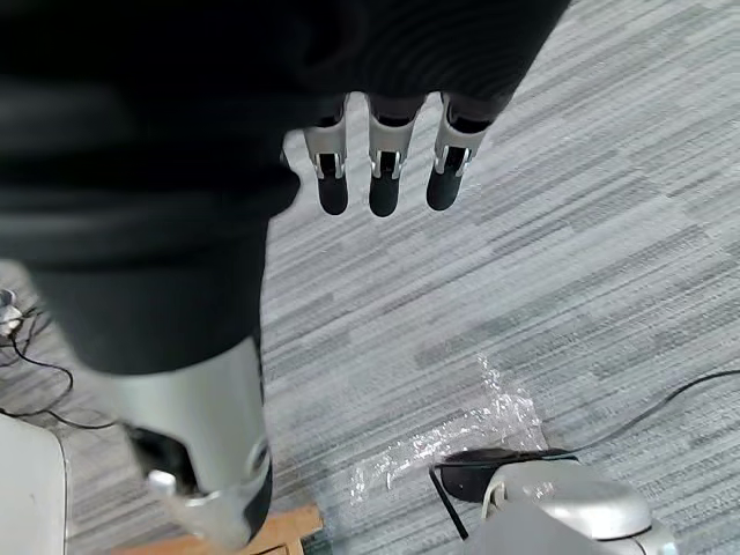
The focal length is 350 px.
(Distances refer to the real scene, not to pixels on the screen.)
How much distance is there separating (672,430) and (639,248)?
1.047 feet

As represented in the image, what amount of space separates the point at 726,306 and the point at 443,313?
465 millimetres

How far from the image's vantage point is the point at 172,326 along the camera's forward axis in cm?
6.9

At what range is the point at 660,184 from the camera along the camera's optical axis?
67.5cm

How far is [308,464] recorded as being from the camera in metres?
0.68

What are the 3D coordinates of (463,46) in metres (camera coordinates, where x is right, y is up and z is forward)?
(0.018, 0.043, 0.061)

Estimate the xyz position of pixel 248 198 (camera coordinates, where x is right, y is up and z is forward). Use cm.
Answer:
(-2.1, 1.7, 6.5)

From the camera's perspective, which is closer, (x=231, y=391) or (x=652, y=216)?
(x=231, y=391)

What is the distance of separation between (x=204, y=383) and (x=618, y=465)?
68.9cm

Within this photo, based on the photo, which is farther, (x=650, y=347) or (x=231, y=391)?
(x=650, y=347)

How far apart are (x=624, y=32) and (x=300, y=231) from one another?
3.028 feet

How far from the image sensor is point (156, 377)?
0.07 m

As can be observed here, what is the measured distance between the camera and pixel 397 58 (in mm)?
61

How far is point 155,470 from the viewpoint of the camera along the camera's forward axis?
0.260 ft

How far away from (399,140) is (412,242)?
2.119 ft

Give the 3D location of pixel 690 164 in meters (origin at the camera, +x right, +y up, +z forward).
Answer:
(0.643, 0.246, 0.670)

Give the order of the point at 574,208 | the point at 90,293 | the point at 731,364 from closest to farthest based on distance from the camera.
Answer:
the point at 90,293
the point at 731,364
the point at 574,208

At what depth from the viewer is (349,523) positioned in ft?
2.05

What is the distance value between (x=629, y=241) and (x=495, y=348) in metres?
0.33

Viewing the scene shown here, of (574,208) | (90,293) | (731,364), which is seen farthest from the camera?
(574,208)

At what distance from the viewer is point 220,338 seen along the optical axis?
76 mm

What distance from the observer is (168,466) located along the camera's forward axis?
79mm

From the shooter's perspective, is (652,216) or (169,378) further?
(652,216)
